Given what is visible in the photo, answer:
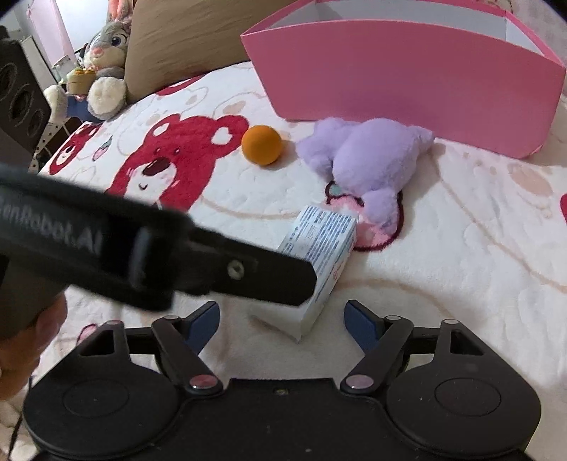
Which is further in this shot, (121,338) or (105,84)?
(105,84)

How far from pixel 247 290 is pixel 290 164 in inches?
6.92

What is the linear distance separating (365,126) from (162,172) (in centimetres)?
24.6

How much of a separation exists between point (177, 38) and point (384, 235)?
56.5 centimetres

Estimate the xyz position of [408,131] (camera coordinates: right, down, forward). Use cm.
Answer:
(9.7, -9.0, 16.9)

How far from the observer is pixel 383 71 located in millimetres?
165

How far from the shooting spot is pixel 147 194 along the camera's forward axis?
288 mm

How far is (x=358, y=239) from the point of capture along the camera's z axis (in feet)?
0.57

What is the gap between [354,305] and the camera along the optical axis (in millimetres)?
121

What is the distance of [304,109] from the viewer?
243 mm

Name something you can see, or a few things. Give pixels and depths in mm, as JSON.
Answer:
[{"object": "brown pillow", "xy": [184, 43], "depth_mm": 395}, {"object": "purple plush", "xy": [369, 160], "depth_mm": 166}, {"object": "pink box", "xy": [408, 75], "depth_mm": 156}, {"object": "bunny plush", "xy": [106, 64], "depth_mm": 502}]

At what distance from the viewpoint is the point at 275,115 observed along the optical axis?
0.29 metres

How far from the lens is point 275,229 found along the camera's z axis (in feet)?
0.66

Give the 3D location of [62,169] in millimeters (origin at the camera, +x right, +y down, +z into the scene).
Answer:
(-594, -220, 515)

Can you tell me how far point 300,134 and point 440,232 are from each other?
170 millimetres

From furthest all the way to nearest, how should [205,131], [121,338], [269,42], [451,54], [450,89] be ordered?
1. [205,131]
2. [269,42]
3. [450,89]
4. [451,54]
5. [121,338]

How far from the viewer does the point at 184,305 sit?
189 millimetres

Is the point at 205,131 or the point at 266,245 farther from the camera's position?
the point at 205,131
